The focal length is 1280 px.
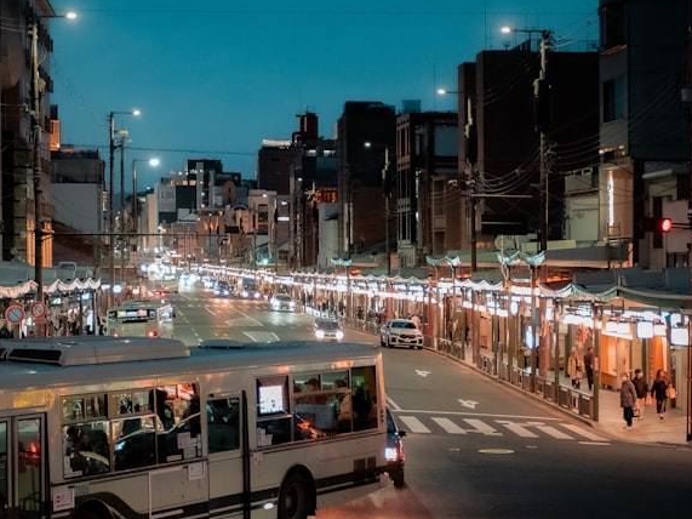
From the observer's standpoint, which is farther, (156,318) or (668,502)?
(156,318)

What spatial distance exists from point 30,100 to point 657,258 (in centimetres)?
4164

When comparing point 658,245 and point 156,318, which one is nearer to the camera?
point 658,245

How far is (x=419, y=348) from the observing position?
7492 centimetres

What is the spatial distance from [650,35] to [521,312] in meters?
14.8

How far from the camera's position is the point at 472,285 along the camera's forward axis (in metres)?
57.9

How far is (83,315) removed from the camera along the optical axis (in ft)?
238

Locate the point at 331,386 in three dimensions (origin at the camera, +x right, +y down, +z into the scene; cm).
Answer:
(-23, 198, 2011)

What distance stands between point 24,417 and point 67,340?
2.89 metres

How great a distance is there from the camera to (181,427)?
16904mm

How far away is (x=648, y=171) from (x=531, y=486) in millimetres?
34339

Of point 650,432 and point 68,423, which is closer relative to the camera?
point 68,423

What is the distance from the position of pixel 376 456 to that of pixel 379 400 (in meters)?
0.92

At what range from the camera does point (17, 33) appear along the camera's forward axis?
70941 mm

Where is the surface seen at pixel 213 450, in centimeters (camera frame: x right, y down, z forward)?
(-180, 260, 1744)

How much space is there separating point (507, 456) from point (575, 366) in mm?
19525

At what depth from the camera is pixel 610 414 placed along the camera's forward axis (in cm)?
4117

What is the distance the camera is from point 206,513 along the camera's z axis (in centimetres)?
1721

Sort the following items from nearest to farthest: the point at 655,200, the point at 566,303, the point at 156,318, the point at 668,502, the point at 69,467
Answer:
the point at 69,467, the point at 668,502, the point at 566,303, the point at 655,200, the point at 156,318

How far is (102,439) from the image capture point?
1573 centimetres

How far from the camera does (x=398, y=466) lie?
2283 centimetres

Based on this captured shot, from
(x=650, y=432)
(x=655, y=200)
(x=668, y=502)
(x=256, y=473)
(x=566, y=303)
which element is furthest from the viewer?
(x=655, y=200)

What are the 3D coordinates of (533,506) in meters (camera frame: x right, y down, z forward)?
(3.15, 4.15, 21.79)
